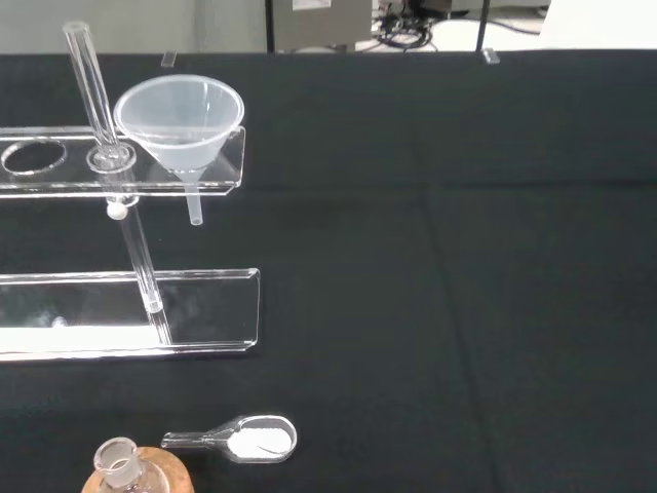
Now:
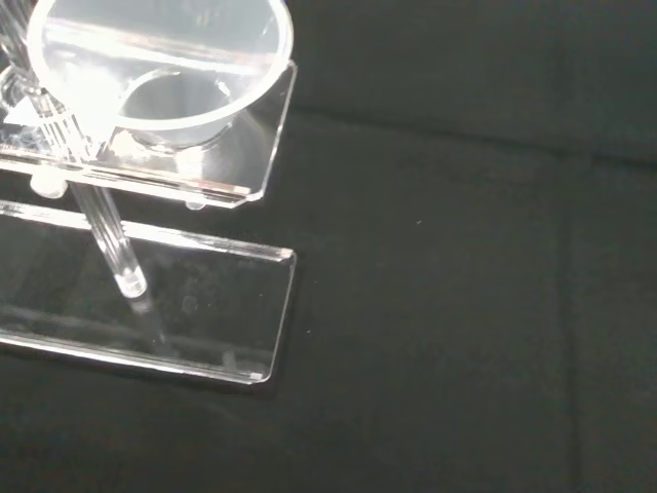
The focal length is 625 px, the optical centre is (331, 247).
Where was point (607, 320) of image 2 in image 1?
[469, 274]
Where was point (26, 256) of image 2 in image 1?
[74, 303]
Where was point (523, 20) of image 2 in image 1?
[383, 114]
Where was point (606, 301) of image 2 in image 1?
[467, 263]
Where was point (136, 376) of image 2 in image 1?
[166, 358]
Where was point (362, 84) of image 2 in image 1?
[284, 167]
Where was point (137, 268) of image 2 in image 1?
[155, 291]
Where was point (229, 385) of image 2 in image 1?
[229, 354]
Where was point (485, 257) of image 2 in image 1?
[385, 252]
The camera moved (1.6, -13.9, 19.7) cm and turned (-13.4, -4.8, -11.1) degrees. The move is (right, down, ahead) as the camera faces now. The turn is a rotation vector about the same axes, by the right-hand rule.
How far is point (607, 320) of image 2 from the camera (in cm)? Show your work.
Match in image 1: (469, 274)
Lens distortion: small
Corrected for the turn = (469, 274) rotated by (13.4, 4.8, 11.1) degrees = (533, 159)
Parallax in y = 159 − 320 = -161 px
Pixels from centre = 159 − 247 = -88 px
Depth = (focal length × move down − pixels from centre × move ahead) / parallax = (625 × (-13.9) − (-88) × 19.7) / (-161) = (-8687.5 − (-1733.6)) / (-161) = -6953.9 / (-161) = 43.2 cm
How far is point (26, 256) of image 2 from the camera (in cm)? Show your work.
Match in image 1: (74, 303)
Lens distortion: small
Corrected for the turn = (74, 303) rotated by (13.4, 4.8, 11.1) degrees = (138, 112)
Parallax in y = 112 − 256 = -144 px
Pixels from centre = 112 − 247 = -135 px
Depth = (focal length × move down − pixels from centre × move ahead) / parallax = (625 × (-13.9) − (-135) × 19.7) / (-144) = (-8687.5 − (-2659.5)) / (-144) = -6028 / (-144) = 41.9 cm
